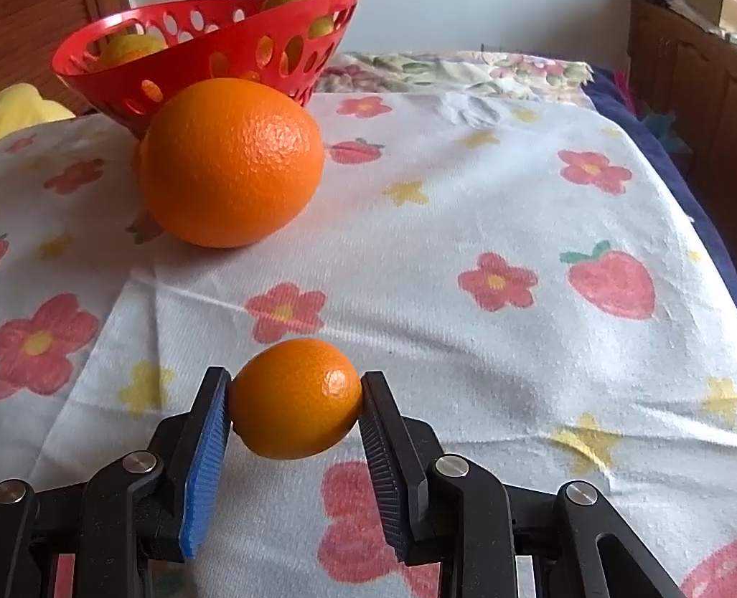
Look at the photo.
Q: Going by depth from the camera, is the spot at pixel (19,47) the nearer one relative to the spot at pixel (327,163)? True or false?
A: False
Q: Is the spot at pixel (479,406) in front of the spot at pixel (420,323), as seen from the camera? True or false?
A: True
Q: Which lies at the greater depth: the spot at pixel (561,467) or the spot at pixel (146,331)?
A: The spot at pixel (146,331) is the farther one.
